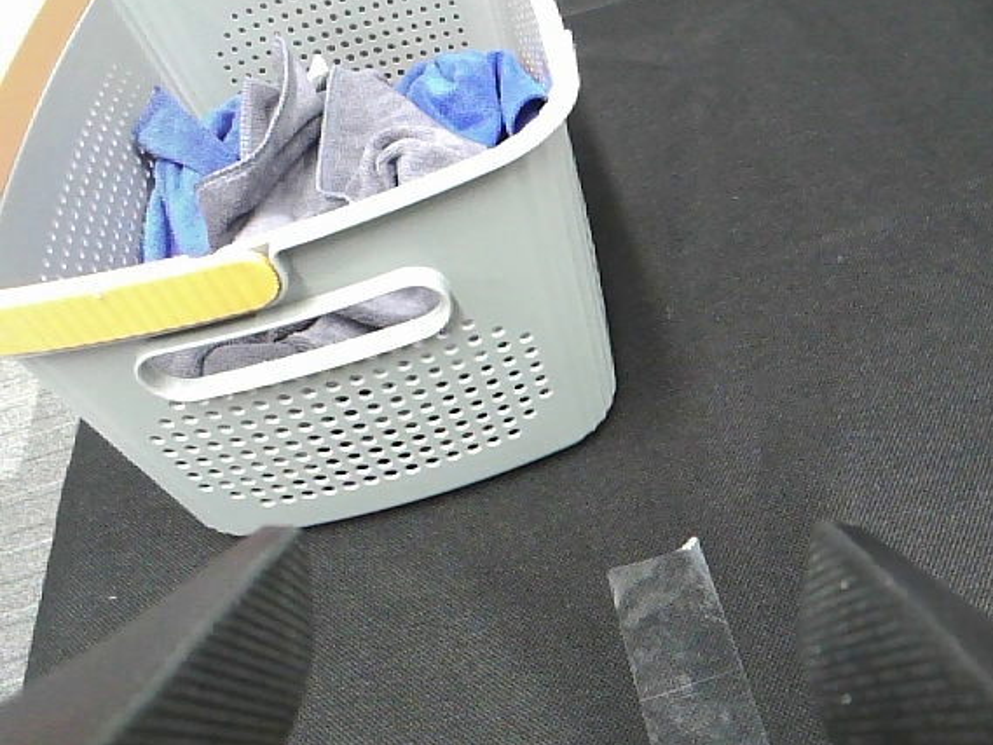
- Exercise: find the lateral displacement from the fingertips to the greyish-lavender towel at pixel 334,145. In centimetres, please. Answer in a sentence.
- The sideways correction needed to align the end effector with the greyish-lavender towel at pixel 334,145 is 11.3 cm to the left.
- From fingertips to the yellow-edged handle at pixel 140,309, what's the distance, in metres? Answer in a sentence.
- The separation between the fingertips and the yellow-edged handle at pixel 140,309 measures 0.232 m.
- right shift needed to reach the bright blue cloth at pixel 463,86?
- no
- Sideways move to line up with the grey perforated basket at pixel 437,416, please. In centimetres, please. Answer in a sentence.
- The lateral offset of the grey perforated basket at pixel 437,416 from the gripper fingertips is 4.9 cm to the left.
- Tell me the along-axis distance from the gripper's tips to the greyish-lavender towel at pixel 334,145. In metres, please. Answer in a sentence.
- Along the gripper's pointing direction, the greyish-lavender towel at pixel 334,145 lies ahead of the fingertips by 0.373 m.
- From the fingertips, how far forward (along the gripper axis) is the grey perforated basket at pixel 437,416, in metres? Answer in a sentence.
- Along the gripper's pointing direction, the grey perforated basket at pixel 437,416 lies ahead of the fingertips by 0.248 m.
